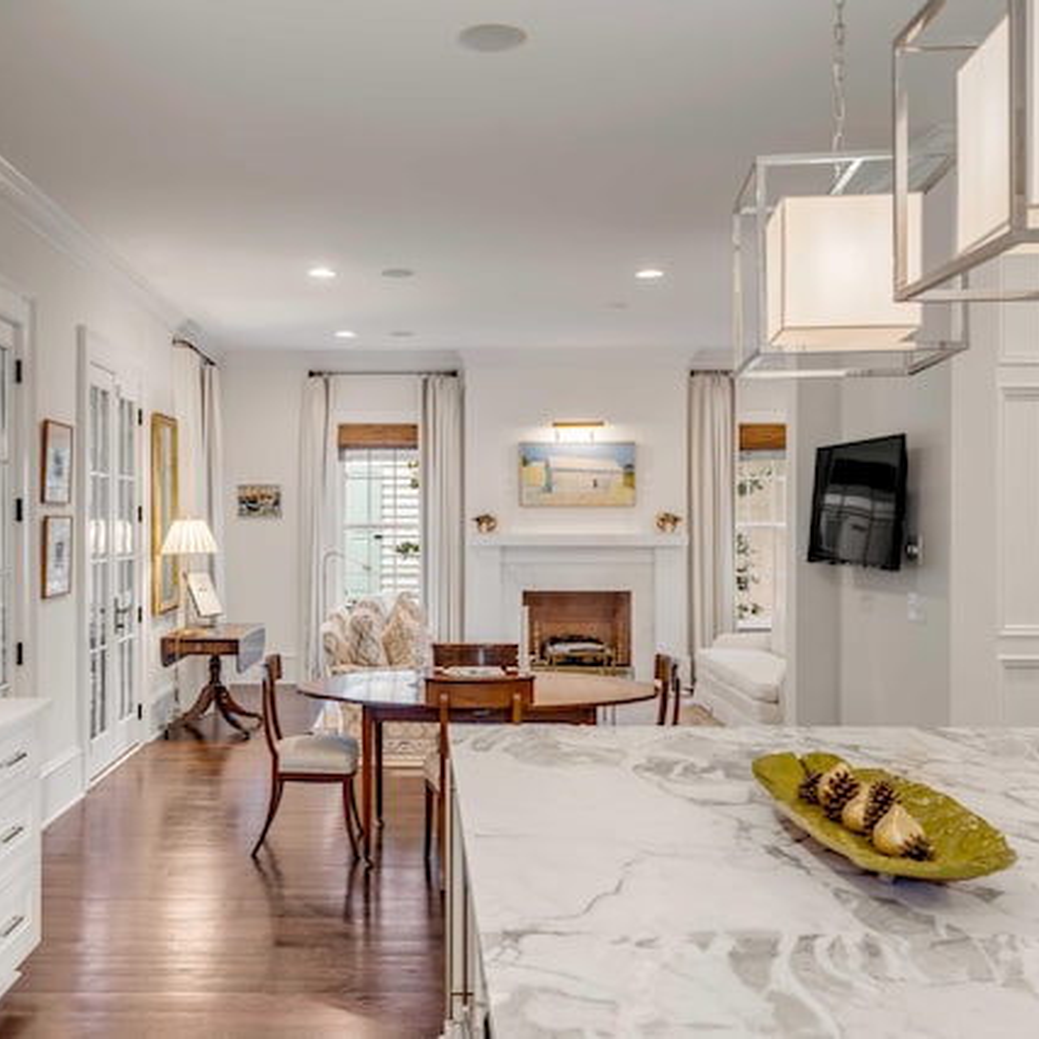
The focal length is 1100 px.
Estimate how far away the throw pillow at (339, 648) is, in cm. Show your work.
Opposite edges: (331, 619), (341, 671)
Physical size ≈ 34.0 cm
Size in the image = √((341 − 331)² + (671 − 619)²) = 53 px
Distance = focal length × physical size / size in the image = 1100 × 34.0 / 53 = 705.7 cm
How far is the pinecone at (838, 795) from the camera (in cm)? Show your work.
Opposite edges: (840, 769), (840, 822)
Physical size ≈ 8.0 cm
Size in the image = 822 − 769 = 53 px
Distance = focal length × physical size / size in the image = 1100 × 8.0 / 53 = 166.0 cm
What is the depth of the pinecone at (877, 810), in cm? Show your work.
Opposite edges: (893, 788), (863, 826)
Physical size ≈ 7.1 cm
Size in the image = √((893 − 863)² + (826 − 788)²) = 48 px
Distance = focal length × physical size / size in the image = 1100 × 7.1 / 48 = 162.7 cm
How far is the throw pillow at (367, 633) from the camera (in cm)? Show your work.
Opposite edges: (363, 606), (370, 667)
Physical size ≈ 41.1 cm
Size in the image = √((370 − 363)² + (667 − 606)²) = 61 px
Distance = focal length × physical size / size in the image = 1100 × 41.1 / 61 = 741.1 cm
